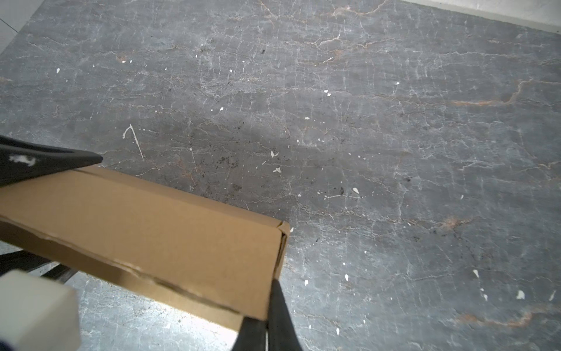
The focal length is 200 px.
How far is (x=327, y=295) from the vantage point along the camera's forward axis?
9.54 inches

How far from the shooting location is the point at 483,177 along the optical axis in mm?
263

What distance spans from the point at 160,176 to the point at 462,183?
1.393 ft

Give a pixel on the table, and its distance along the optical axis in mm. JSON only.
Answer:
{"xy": [364, 121], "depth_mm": 295}

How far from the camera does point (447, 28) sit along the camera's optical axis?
1.060 ft

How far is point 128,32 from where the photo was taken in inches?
14.89

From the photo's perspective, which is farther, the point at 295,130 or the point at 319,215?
the point at 295,130

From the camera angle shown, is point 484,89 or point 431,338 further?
point 484,89

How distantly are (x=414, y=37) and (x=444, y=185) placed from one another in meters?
0.234

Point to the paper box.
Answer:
(158, 224)

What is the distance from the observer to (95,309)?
259 millimetres

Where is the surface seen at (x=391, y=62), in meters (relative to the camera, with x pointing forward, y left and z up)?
(0.316, -0.198, 0.171)

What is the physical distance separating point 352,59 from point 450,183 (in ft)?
0.739

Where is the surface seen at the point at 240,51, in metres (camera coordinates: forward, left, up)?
(0.345, 0.049, 0.205)

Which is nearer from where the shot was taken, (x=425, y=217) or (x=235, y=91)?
(x=425, y=217)

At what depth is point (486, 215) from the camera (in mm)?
251

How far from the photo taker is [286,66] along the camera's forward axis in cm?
32.9

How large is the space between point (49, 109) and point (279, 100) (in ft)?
1.330

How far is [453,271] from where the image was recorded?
0.239m
